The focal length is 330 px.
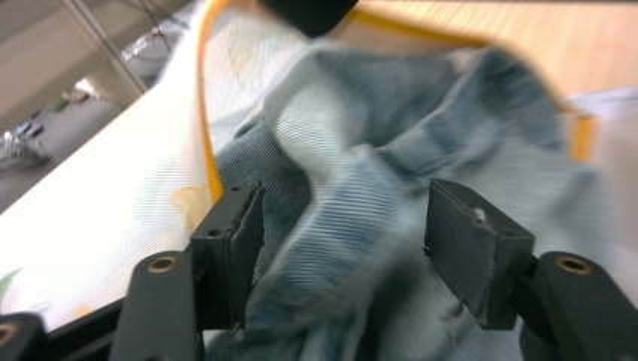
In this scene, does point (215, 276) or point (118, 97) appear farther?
point (118, 97)

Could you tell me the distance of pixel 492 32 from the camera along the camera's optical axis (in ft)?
1.174

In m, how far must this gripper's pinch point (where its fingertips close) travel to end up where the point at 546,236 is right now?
0.148

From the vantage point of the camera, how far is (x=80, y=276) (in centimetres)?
27.8

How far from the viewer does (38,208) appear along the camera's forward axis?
34.7 cm

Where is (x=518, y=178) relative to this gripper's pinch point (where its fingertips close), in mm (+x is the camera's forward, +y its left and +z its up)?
(86, -113, 9)

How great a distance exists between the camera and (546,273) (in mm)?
61

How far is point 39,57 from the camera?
3.974ft

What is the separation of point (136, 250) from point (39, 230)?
0.423 ft

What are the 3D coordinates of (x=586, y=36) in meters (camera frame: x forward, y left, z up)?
(0.319, -0.263, 0.142)

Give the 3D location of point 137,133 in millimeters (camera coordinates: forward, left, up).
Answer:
(396, 221, 58)

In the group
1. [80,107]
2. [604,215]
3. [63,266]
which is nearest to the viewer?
[604,215]

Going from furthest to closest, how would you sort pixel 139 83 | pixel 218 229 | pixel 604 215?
pixel 139 83 > pixel 604 215 > pixel 218 229

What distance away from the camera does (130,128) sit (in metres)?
0.406

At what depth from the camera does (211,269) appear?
0.236 feet

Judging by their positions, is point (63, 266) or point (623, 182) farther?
point (63, 266)

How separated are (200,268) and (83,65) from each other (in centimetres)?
165.1

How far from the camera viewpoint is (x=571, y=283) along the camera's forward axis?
2.31 inches

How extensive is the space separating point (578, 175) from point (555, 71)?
15.2 centimetres

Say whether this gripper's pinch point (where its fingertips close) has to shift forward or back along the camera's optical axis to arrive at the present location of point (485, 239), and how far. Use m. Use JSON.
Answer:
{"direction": "back", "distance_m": 0.040}

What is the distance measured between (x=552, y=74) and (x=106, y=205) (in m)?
0.446

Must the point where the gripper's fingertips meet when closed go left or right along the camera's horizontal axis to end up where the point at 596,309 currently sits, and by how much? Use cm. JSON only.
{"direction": "right", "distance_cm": 3.5}

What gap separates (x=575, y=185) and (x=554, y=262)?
6.70 inches

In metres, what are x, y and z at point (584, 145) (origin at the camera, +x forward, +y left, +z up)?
(0.236, -0.193, 0.026)

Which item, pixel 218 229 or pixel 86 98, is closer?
pixel 218 229

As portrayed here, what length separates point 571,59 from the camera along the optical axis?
30.4 centimetres

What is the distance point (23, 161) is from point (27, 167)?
3.6cm
